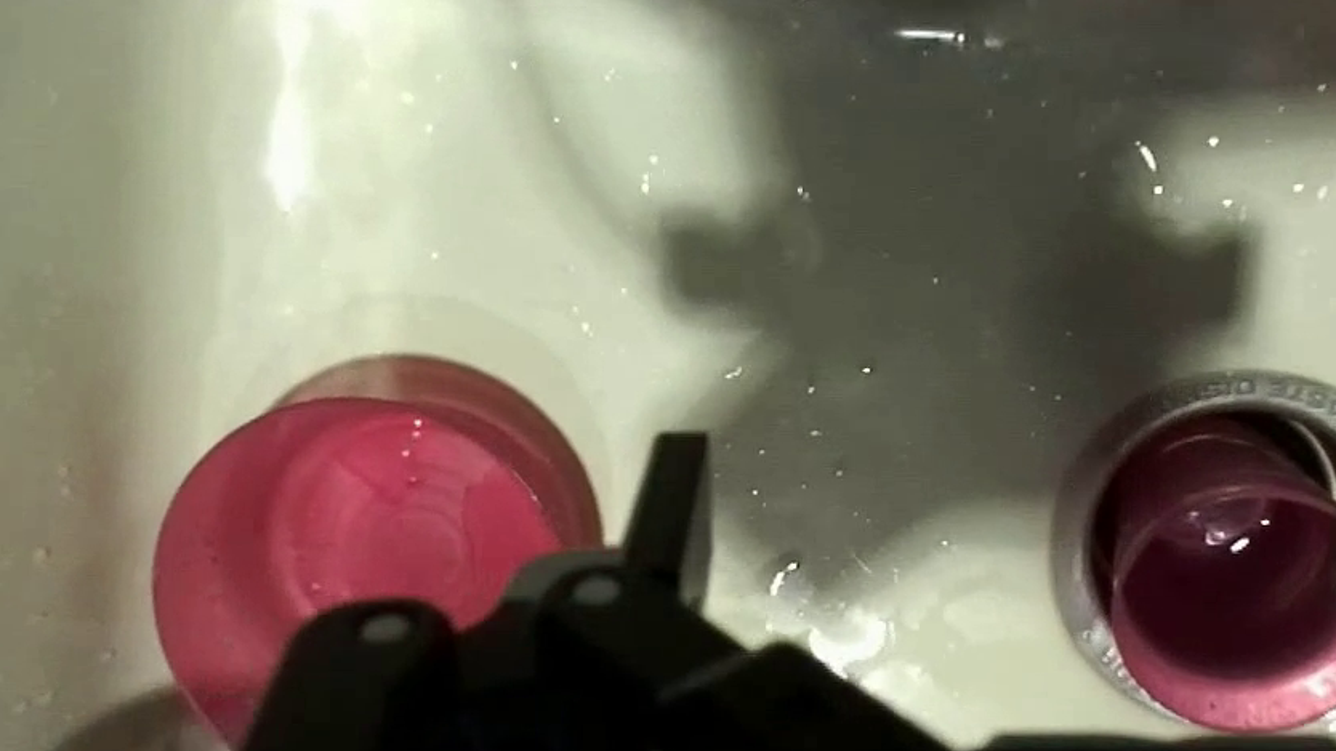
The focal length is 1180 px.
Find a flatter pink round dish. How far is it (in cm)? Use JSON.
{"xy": [353, 502], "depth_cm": 36.6}
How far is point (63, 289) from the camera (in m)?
0.32
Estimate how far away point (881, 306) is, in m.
0.35
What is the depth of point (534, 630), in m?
0.11
